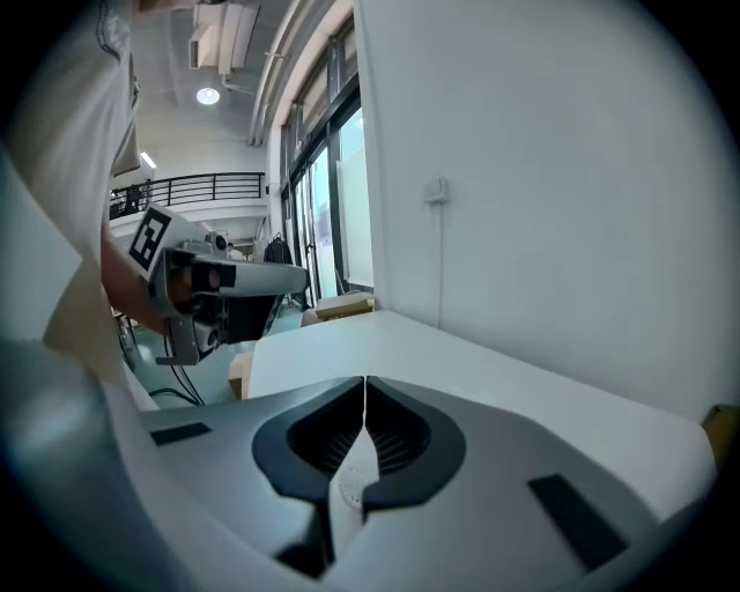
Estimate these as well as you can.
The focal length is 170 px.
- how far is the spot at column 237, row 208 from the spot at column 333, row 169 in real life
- 374.6 cm.
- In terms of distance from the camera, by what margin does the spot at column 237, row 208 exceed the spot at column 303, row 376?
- 317.2 cm.
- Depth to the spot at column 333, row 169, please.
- 154.4 cm.
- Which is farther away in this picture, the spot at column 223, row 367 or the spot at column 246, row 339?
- The spot at column 223, row 367.
